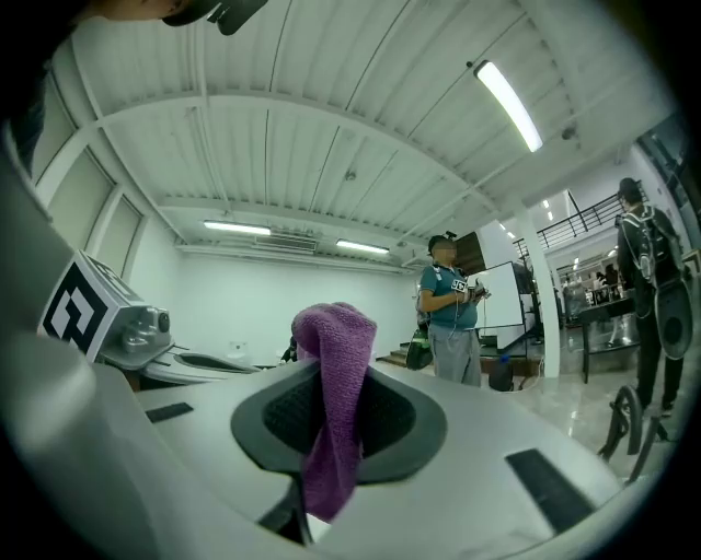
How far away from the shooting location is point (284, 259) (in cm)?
355.0

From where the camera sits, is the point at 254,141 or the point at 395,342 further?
the point at 395,342

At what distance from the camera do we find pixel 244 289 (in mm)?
3061

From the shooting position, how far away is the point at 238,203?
2046 mm

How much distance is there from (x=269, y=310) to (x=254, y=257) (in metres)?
1.187

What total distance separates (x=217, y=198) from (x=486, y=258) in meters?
4.630

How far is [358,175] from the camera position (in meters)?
1.845

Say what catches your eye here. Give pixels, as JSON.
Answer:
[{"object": "cloth", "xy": [335, 383]}]

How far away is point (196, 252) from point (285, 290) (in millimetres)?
2052

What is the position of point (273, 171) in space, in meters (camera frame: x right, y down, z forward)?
(-0.919, -1.277, 1.673)

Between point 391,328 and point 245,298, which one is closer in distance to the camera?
point 245,298

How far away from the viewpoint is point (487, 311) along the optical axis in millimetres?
1961

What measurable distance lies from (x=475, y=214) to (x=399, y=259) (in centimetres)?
219.0

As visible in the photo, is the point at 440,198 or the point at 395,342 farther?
the point at 395,342

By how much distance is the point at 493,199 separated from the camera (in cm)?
205.2

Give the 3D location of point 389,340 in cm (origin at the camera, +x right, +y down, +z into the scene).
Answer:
(102.9, 165.8, 409.7)

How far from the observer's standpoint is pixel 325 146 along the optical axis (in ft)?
4.706

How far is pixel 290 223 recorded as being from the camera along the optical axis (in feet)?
9.126
